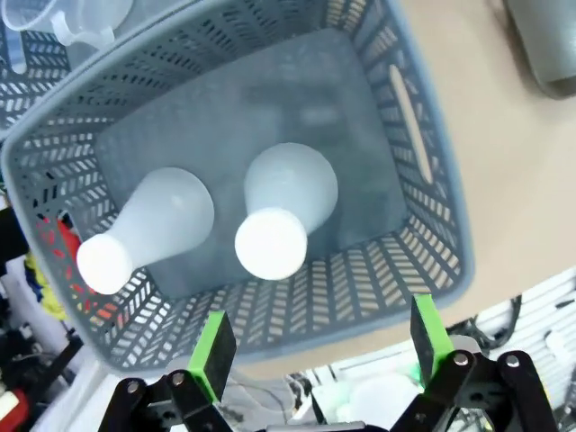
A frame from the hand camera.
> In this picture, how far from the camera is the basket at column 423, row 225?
0.258 m
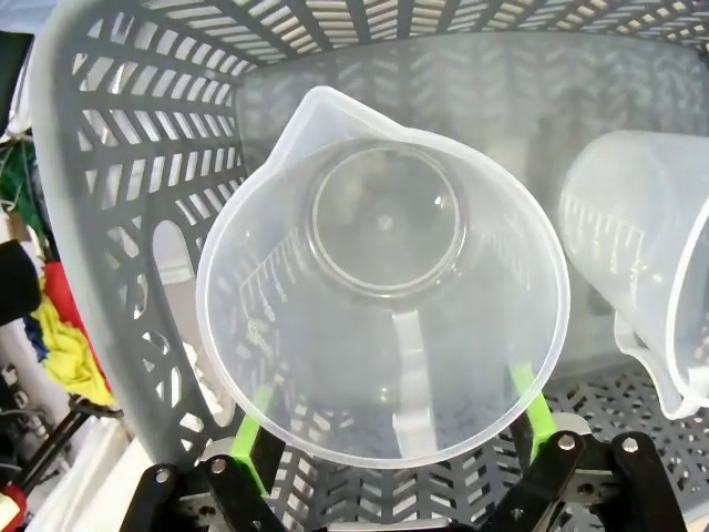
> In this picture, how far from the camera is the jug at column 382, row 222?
0.195 m
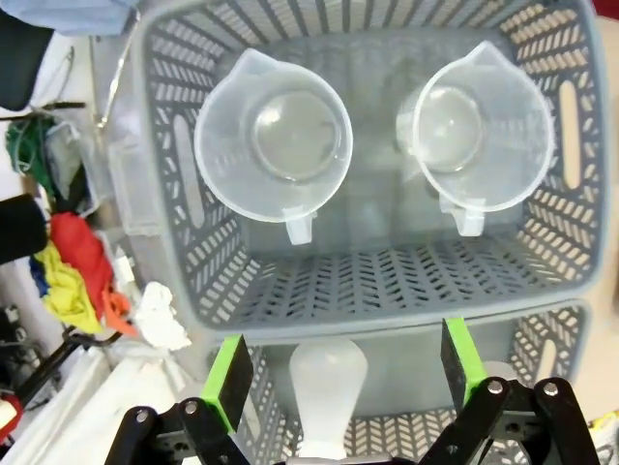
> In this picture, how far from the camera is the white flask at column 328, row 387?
0.303 m
